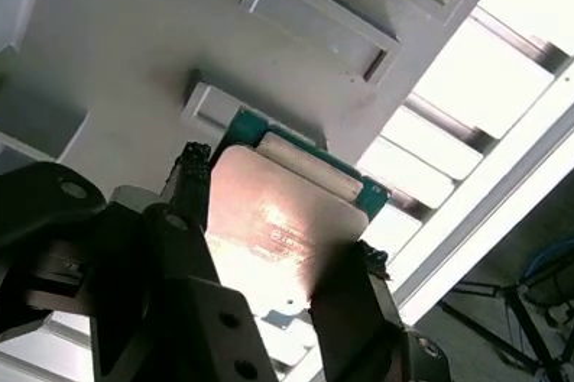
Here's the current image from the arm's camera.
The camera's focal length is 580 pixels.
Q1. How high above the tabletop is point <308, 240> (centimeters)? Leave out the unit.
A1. 10.4

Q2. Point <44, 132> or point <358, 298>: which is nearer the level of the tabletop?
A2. point <44, 132>

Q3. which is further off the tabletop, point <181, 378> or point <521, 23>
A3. point <181, 378>

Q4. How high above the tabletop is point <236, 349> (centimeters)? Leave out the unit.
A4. 16.8

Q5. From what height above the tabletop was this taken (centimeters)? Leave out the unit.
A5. 22.4

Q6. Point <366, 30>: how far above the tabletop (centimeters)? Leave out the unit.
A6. 1.5

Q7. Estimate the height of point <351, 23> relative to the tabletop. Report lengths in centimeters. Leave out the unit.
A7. 1.5

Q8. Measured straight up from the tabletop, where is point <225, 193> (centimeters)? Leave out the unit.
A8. 10.4

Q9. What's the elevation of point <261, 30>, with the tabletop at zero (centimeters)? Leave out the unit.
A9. 0.0

